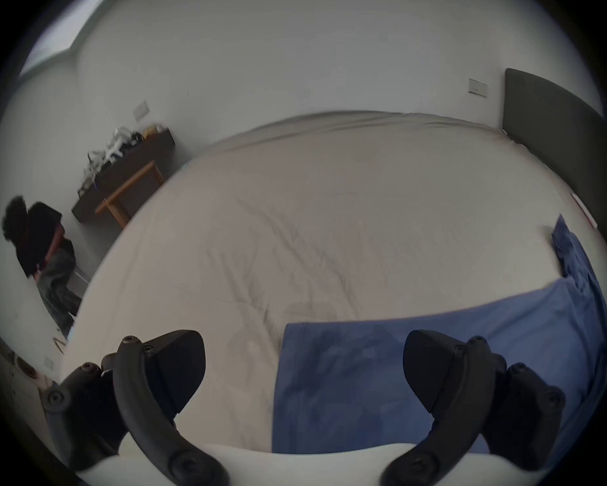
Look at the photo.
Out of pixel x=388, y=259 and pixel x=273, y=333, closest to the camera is pixel x=273, y=333.
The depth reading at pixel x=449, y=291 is 15.9 cm.
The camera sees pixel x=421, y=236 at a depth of 21.8 cm.
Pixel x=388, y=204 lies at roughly 27.4 cm from the camera.
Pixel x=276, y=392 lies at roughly 13.1 cm from the camera.
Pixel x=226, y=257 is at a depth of 26.2 cm.
